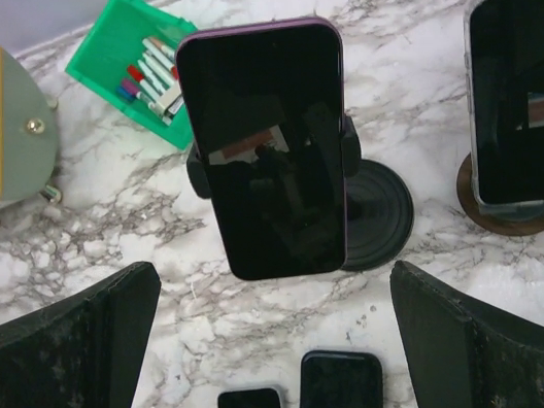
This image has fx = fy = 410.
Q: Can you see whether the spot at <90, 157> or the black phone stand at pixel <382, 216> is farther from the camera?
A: the spot at <90, 157>
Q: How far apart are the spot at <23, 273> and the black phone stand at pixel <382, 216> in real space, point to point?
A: 49.3 cm
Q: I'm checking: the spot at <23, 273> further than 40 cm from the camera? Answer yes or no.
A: yes
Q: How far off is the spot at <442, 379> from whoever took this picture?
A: 9.7 cm
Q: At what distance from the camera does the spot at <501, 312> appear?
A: 9.1 cm
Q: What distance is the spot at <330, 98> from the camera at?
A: 18.0 cm
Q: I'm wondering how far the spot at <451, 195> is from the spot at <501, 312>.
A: 30.3 cm
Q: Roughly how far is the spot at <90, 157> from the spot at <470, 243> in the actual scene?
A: 48.8 cm
